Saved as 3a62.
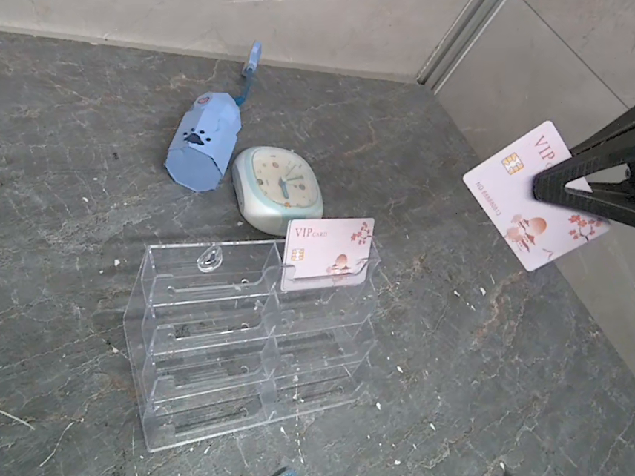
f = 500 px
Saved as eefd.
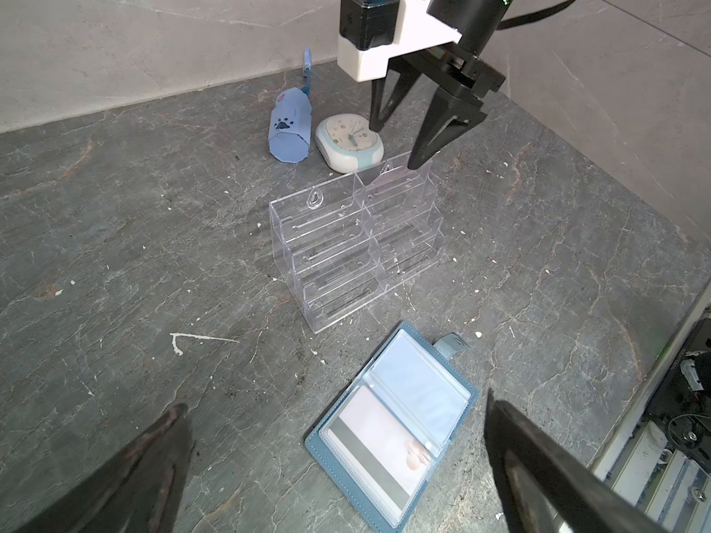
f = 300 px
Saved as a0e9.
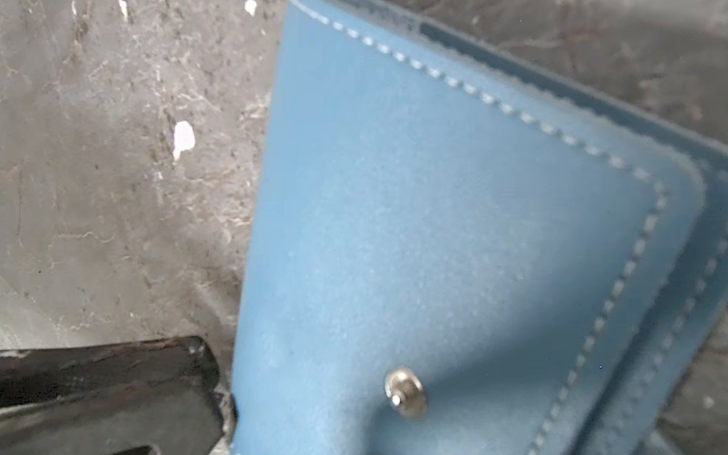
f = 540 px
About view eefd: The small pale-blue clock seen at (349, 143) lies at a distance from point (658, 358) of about 486mm.
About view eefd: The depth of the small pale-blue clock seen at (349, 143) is 451mm.
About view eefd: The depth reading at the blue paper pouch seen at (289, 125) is 396mm.
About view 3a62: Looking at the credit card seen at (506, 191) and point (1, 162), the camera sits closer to the credit card seen at (506, 191).
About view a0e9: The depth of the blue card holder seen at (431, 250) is 81mm.
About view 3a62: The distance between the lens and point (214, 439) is 375mm.
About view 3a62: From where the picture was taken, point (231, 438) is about 384mm away.
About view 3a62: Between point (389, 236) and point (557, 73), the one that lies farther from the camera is point (557, 73).
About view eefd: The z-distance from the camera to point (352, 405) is 294mm.
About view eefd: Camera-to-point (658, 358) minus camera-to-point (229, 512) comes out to 154mm.
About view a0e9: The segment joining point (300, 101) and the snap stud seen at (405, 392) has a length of 49mm.
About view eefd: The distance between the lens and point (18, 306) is 285mm.
